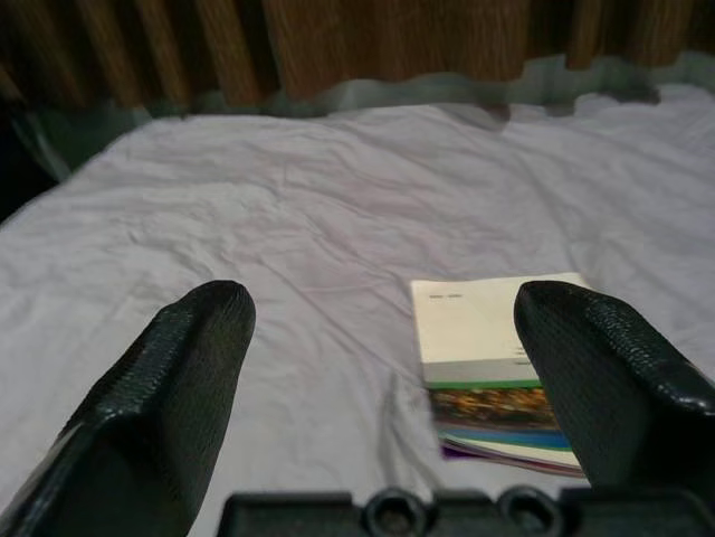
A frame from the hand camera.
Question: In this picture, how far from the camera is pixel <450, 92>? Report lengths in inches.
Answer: 37.2

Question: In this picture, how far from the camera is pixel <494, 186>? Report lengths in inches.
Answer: 27.4

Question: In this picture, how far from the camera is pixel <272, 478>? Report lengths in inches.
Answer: 13.6

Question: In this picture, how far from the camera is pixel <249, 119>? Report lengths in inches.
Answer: 38.3

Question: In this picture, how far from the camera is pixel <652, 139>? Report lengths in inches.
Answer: 29.8

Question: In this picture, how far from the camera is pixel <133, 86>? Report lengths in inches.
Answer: 38.2

